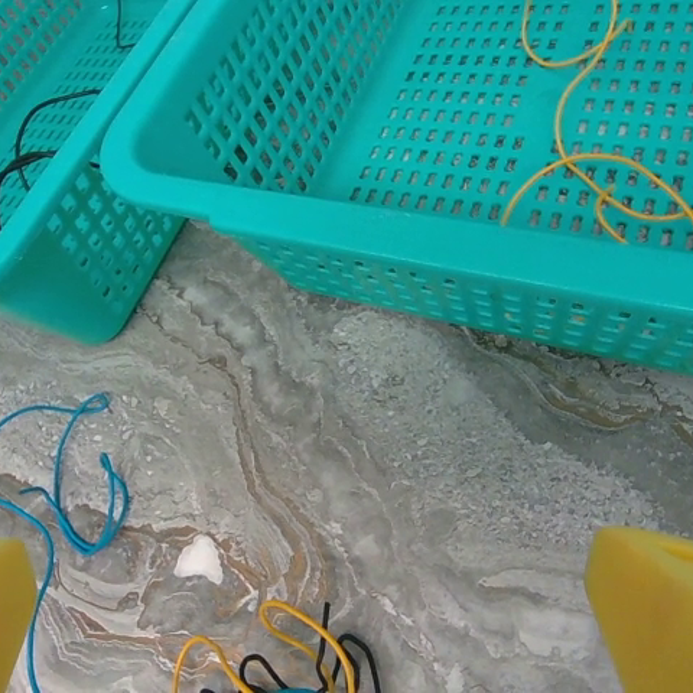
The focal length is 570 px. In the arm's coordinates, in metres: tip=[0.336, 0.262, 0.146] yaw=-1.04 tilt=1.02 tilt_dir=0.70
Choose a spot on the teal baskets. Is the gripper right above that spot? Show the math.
Teal baskets: pixel (318, 217)
Where the gripper would land: (411, 628)
Gap right in the image ≈ -0.001 m
Gap up in the image ≈ 0.096 m
Image right, in the arm's axes = (cos(yaw), sin(yaw)) = (cos(-1.04), sin(-1.04)) = (0.506, -0.862)
Image up, in the arm's axes = (-sin(yaw), cos(yaw)) = (0.862, 0.506)
Move = gap right × image right + gap up × image up = -0.001 × (0.506, -0.862) + 0.096 × (0.862, 0.506) = (0.082, 0.049) m
New position = tip + move = (0.336, 0.262) + (0.082, 0.049) = (0.418, 0.311) m
Distance to move = √(0.082² + 0.049²) = 0.096 m
Lined up (within 0.02 m)? 0.096 ≥ 0.02, so no
